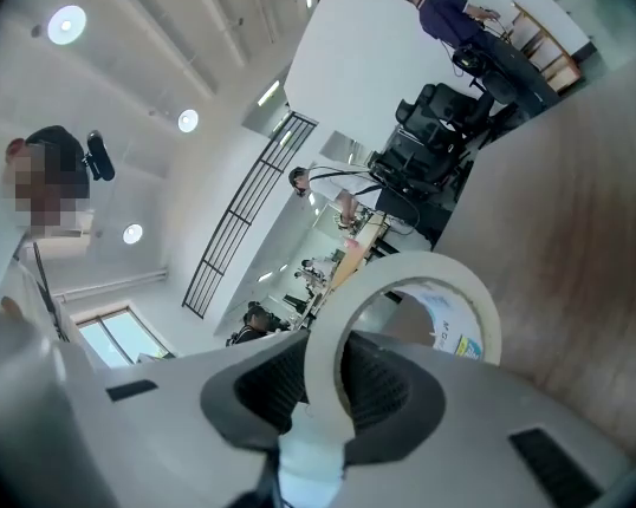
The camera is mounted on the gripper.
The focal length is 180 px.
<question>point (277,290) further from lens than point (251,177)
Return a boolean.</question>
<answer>true</answer>
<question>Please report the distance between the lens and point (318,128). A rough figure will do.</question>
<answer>355 cm</answer>
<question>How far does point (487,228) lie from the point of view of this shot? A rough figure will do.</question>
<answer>27 cm</answer>
